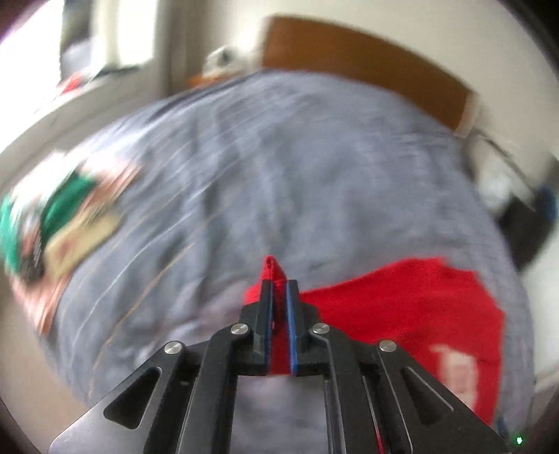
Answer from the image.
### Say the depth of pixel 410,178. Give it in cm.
56.8

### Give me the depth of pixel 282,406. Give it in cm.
17.5

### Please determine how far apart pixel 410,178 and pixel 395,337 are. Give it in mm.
523

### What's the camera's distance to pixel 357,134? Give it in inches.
28.1

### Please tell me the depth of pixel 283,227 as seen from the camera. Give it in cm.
34.1

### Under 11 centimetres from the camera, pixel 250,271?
no

